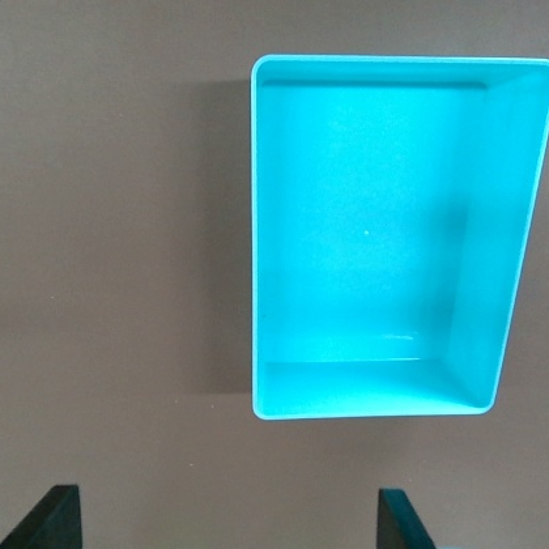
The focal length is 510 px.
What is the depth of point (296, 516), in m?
0.669
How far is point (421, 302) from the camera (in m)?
0.567
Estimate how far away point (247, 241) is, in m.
0.530
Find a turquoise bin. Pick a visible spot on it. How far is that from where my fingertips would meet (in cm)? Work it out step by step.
Where the fingertips would meet: pixel (233, 500), depth ≈ 16.4 cm
Turquoise bin: pixel (506, 235), depth ≈ 46.4 cm
Ahead = object depth − fingertip depth = 46.4 − 16.4 = 30.0 cm
Right of the fingertips ≈ 23.1 cm
Down from the fingertips ≈ -13.4 cm
Distance = √(ahead² + right² + down²) = √(30.0² + 23.1² + (-13.4)²) = 40.2 cm
